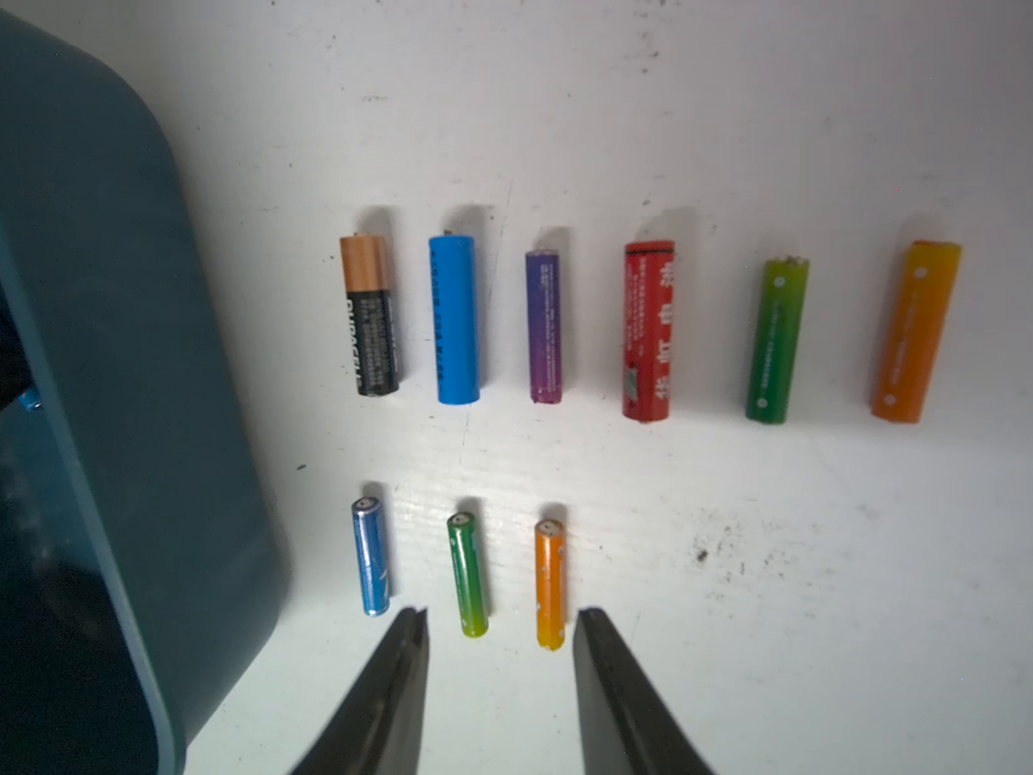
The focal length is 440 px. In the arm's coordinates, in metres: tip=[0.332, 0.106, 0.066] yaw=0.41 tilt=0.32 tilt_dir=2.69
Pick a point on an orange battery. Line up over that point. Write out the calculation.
Orange battery: at (930, 270)
Spot straight below the gripper: (528, 501)
Error right in the picture ≈ 0.100 m
Error up in the picture ≈ 0.074 m
Picture right, in the arm's axes = (cos(yaw), sin(yaw)) = (cos(0.41), sin(0.41)) = (0.917, 0.399)
Picture up, in the arm's axes = (-sin(yaw), cos(yaw)) = (-0.399, 0.917)
Move = error right × picture right + error up × picture up = 0.100 × (0.917, 0.399) + 0.074 × (-0.399, 0.917) = (0.062, 0.108) m
Goal = tip + move = (0.332, 0.106) + (0.062, 0.108) = (0.394, 0.214) m
Distance to move = √(0.062² + 0.108²) = 0.125 m
Lined up before the move (within 0.02 m)? 0.125 ≥ 0.02, so no
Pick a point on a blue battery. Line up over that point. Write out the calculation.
Blue battery: at (452, 251)
Spot straight below the gripper: (528, 501)
Error right in the picture ≈ -0.023 m
Error up in the picture ≈ 0.079 m
Picture right, in the arm's axes = (cos(yaw), sin(yaw)) = (cos(0.41), sin(0.41)) = (0.917, 0.399)
Picture up, in the arm's axes = (-sin(yaw), cos(yaw)) = (-0.399, 0.917)
Move = error right × picture right + error up × picture up = -0.023 × (0.917, 0.399) + 0.079 × (-0.399, 0.917) = (-0.053, 0.063) m
Goal = tip + move = (0.332, 0.106) + (-0.053, 0.063) = (0.279, 0.169) m
Distance to move = √((-0.053)² + 0.063²) = 0.082 m
Lined up before the move (within 0.02 m)? 0.082 ≥ 0.02, so no
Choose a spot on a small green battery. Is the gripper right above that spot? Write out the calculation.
Small green battery: at (784, 283)
Spot straight below the gripper: (528, 501)
Error right in the picture ≈ 0.068 m
Error up in the picture ≈ 0.071 m
Picture right, in the arm's axes = (cos(yaw), sin(yaw)) = (cos(0.41), sin(0.41)) = (0.917, 0.399)
Picture up, in the arm's axes = (-sin(yaw), cos(yaw)) = (-0.399, 0.917)
Move = error right × picture right + error up × picture up = 0.068 × (0.917, 0.399) + 0.071 × (-0.399, 0.917) = (0.034, 0.092) m
Goal = tip + move = (0.332, 0.106) + (0.034, 0.092) = (0.366, 0.198) m
Distance to move = √(0.034² + 0.092²) = 0.098 m
Lined up (within 0.02 m)? 0.098 ≥ 0.02, so no
